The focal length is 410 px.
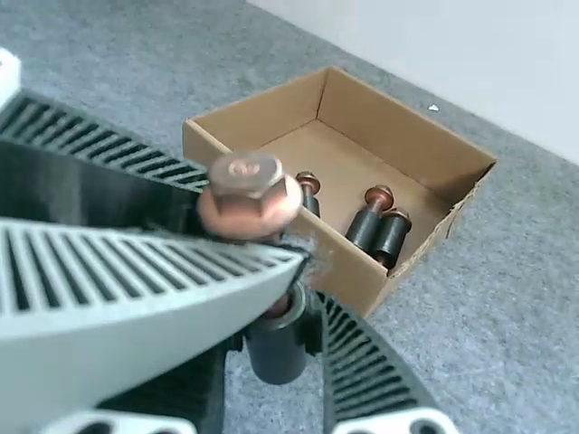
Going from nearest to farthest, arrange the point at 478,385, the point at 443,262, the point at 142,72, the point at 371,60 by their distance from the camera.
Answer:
the point at 478,385
the point at 443,262
the point at 142,72
the point at 371,60

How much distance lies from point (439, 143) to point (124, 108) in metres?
0.249

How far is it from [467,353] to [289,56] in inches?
14.16

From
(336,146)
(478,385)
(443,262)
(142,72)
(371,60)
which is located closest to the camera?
(478,385)

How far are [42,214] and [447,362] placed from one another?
207mm

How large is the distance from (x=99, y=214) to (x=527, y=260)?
29.0 cm

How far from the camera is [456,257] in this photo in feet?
0.920

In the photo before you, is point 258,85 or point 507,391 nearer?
point 507,391

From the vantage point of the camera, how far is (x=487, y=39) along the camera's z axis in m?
0.390

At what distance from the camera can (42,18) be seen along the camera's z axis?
0.419 m

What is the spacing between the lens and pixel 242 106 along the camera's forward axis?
28.1 centimetres

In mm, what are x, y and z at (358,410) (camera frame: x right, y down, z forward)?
(11, 37, 79)

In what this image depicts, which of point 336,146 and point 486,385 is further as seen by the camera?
point 336,146

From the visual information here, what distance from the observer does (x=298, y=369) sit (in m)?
0.126

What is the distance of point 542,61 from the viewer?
0.374m

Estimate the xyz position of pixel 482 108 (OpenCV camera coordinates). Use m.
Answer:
(0.187, -0.113, 0.422)

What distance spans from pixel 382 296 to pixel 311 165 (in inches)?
5.40

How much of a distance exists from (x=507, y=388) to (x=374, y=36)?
0.376 metres

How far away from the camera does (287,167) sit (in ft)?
1.025

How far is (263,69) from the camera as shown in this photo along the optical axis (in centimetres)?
42.6

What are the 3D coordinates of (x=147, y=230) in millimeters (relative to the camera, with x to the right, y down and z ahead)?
(-37, 3, 98)

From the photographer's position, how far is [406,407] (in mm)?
78

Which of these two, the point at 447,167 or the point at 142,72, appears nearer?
the point at 447,167
